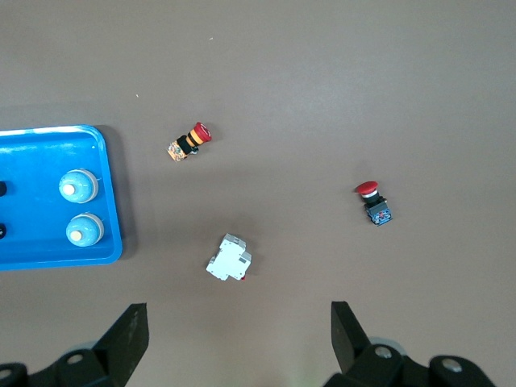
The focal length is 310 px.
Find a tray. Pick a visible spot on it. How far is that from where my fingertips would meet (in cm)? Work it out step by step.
Where the fingertips would meet: pixel (239, 308), depth ≈ 16.4 cm
Tray: pixel (36, 156), depth ≈ 59.1 cm
Ahead = object depth - fingertip depth = 59.1 - 16.4 = 42.7 cm
Right of the fingertips ≈ -41.6 cm
Down from the fingertips ≈ -13.2 cm
Total distance = sqrt(ahead^2 + right^2 + down^2) = sqrt(42.7^2 + (-41.6)^2 + (-13.2)^2) = 61.1 cm
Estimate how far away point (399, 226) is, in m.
0.602
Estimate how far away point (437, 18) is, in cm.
52.4
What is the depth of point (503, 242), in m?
0.603
